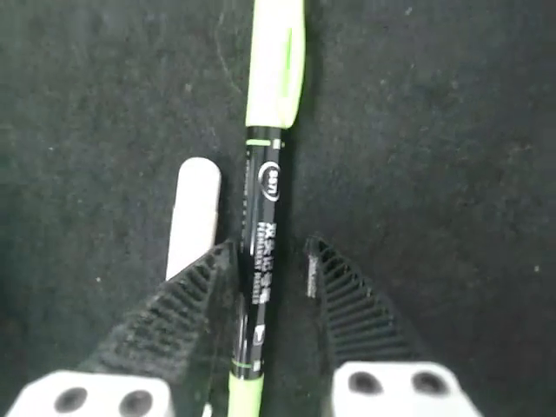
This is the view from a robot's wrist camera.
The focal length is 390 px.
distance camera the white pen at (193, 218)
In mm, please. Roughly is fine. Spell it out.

One hundred nineteen millimetres

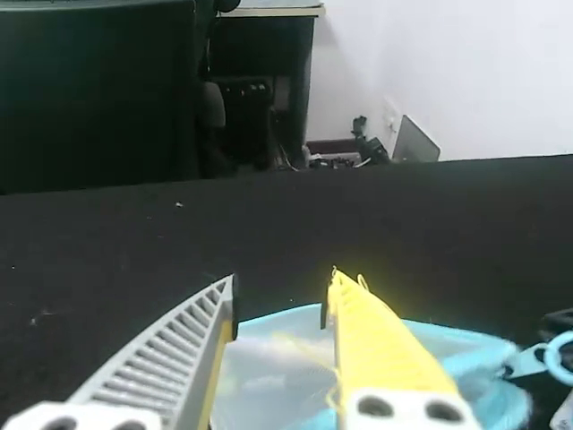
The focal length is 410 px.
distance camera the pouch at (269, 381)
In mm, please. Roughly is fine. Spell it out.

Three hundred twenty millimetres

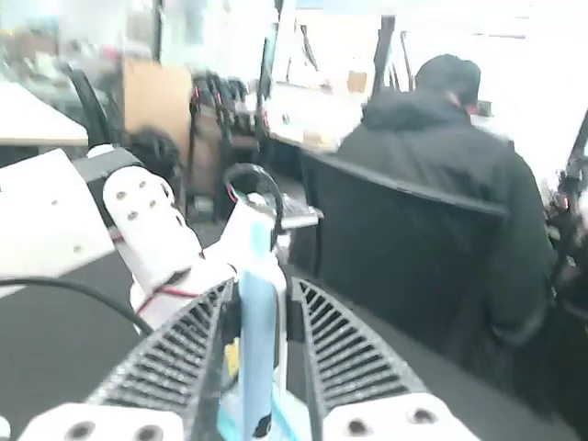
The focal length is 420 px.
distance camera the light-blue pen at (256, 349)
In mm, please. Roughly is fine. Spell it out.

One hundred thirty millimetres

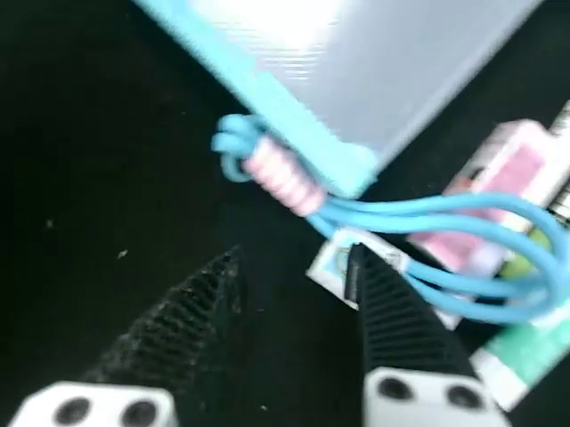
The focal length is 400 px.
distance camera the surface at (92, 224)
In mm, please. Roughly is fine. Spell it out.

One hundred fifty-two millimetres

